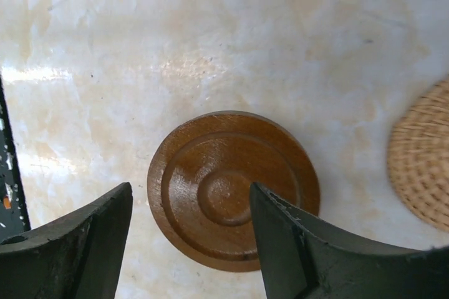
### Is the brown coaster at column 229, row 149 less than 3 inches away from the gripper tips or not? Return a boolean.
True

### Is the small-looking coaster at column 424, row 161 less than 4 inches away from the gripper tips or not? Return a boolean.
False

